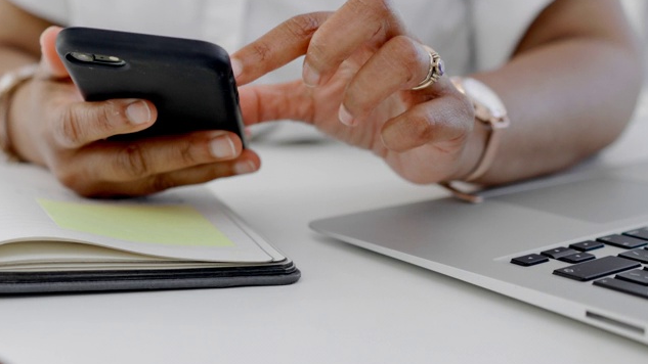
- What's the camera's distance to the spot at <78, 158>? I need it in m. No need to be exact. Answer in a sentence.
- Judging by eye, the spot at <78, 158> is 0.64 m from the camera.
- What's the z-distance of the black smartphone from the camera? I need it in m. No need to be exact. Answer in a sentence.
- Looking through the camera, the black smartphone is about 0.57 m away.
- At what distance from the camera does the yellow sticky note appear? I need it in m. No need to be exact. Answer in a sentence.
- The yellow sticky note lies at roughly 0.60 m from the camera.
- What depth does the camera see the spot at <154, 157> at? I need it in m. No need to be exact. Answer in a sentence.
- In this image, the depth of the spot at <154, 157> is roughly 0.62 m.
